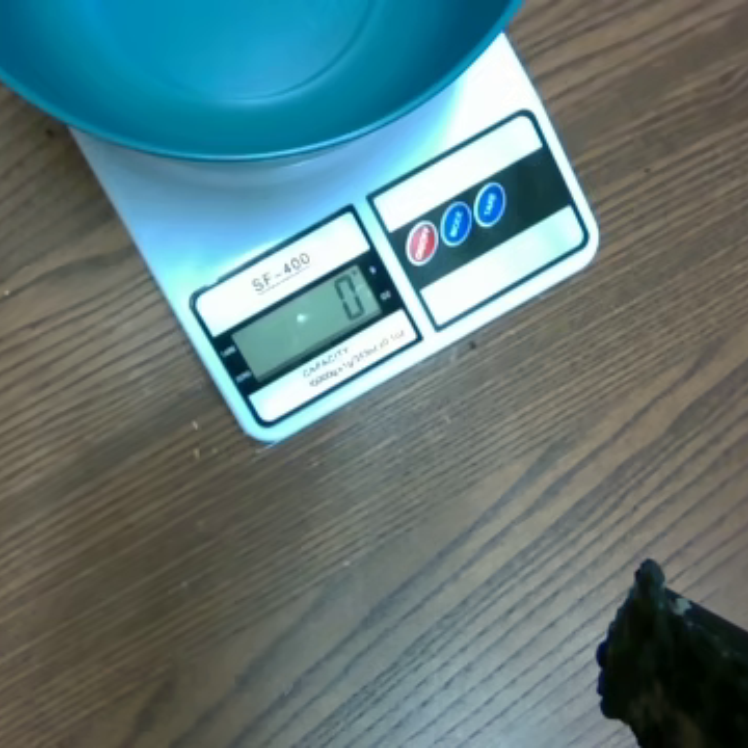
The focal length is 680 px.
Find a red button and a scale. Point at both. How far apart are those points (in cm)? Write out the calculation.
Red button: at (422, 239), depth: about 24.3 cm
Scale: at (339, 256), depth: about 24.1 cm
Difference in the image plane: about 3.1 cm
Depth difference = 24.3 - 24.1 = 0.2 cm
Straight-line distance = sqrt(difference in the image plane^2 + depth difference^2) = sqrt(3.1^2 + 0.2^2) = 3.1 cm
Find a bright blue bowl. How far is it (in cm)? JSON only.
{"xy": [192, 79], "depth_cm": 22.1}
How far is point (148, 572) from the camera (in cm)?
26.0
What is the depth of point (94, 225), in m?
0.256
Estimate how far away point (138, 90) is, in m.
0.214
